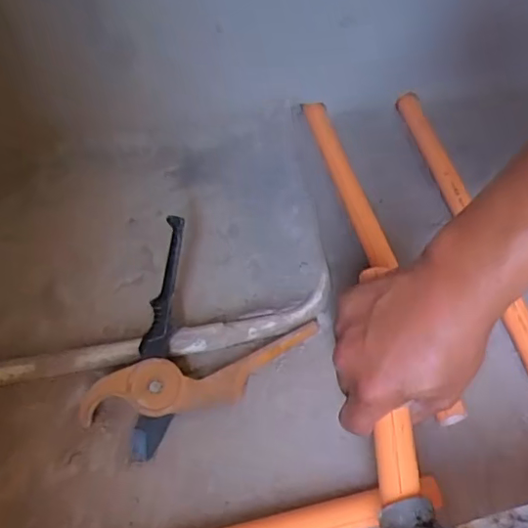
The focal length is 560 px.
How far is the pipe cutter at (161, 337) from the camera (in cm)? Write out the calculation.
Opposite edges: (82, 421), (315, 322)
Real size across the view ≈ 22.2 cm
Size in the image = √((315 - 82)² + (421 - 322)²) = 253 px
Distance from the camera = focal length × real size / size in the image = 560 × 22.2 / 253 = 49.1 cm
